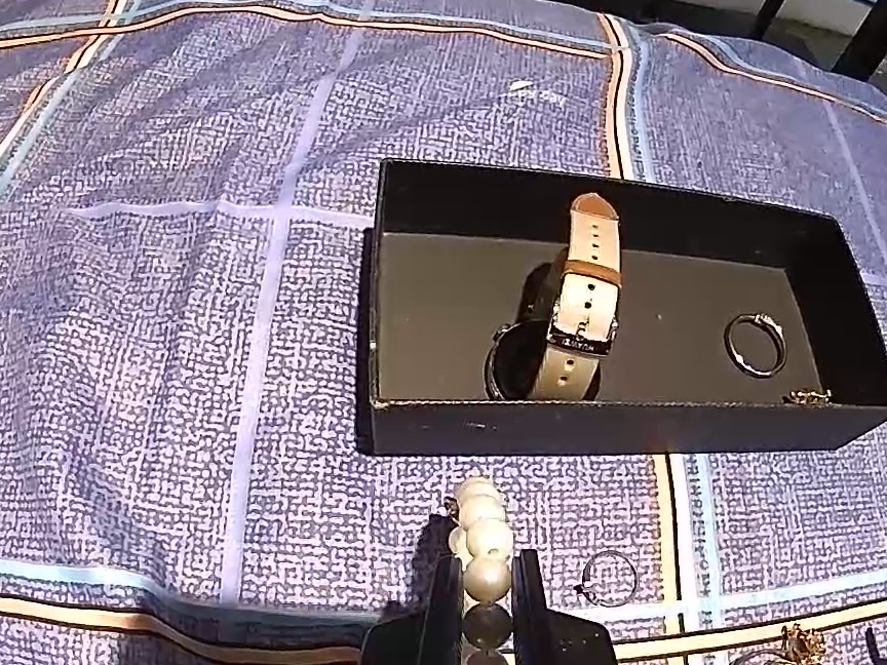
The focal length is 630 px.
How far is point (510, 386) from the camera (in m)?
0.222
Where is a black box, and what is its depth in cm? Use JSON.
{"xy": [459, 235], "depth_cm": 25.0}
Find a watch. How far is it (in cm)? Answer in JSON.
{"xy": [590, 281], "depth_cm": 18.1}
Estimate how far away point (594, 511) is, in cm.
21.4
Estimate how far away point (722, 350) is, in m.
0.254
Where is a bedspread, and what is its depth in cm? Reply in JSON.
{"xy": [106, 504], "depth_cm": 17.5}
